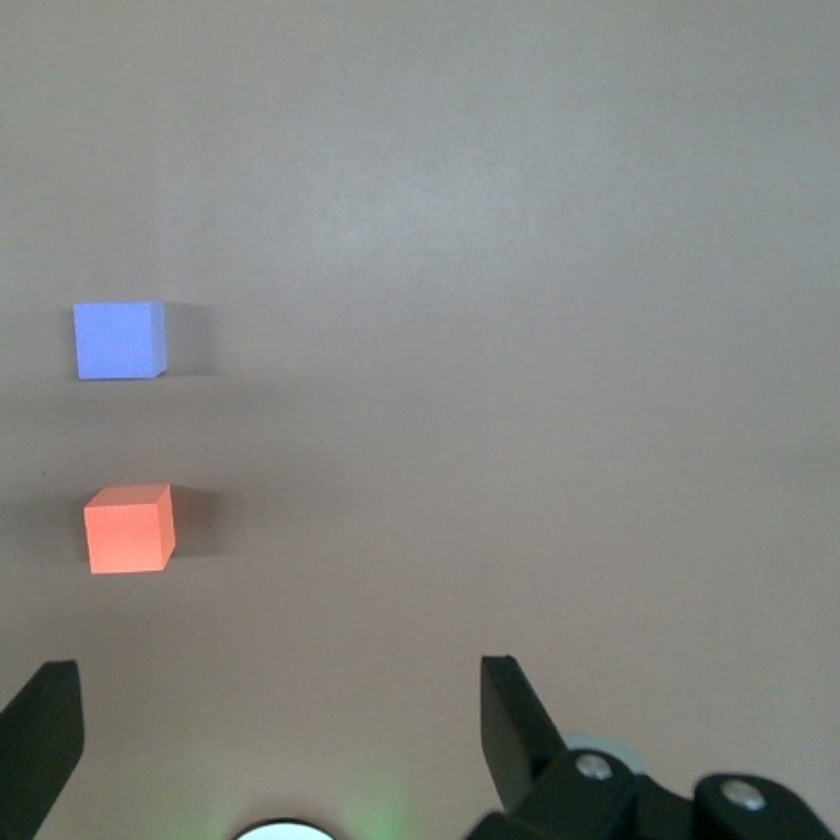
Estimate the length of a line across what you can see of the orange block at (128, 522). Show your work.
Real span ≈ 7.4 cm
Endpoints: (126, 487), (133, 571)
Apparent span = √((133 − 126)² + (571 − 487)²) = 84 px
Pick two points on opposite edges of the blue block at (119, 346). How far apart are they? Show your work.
Real span ≈ 6.0 cm
Endpoints: (119, 303), (119, 378)
Apparent span = 378 − 303 = 75 px
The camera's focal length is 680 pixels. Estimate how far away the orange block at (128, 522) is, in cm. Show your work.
Distance from the camera = focal length × real span ÷ apparent span = 680 × 7.4 ÷ 84 = 59.9 cm
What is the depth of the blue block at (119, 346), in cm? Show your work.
Distance from the camera = focal length × real span ÷ apparent span = 680 × 6.0 ÷ 75 = 54.4 cm
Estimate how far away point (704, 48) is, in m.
0.56
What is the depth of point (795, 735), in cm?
69.8
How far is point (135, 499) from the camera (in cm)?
58.6
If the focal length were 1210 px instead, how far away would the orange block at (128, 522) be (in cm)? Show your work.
Distance from the camera = focal length × real span ÷ apparent span = 1210 × 7.4 ÷ 84 = 106.6 cm
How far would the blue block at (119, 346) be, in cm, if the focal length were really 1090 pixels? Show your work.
Distance from the camera = focal length × real span ÷ apparent span = 1090 × 6.0 ÷ 75 = 87.2 cm
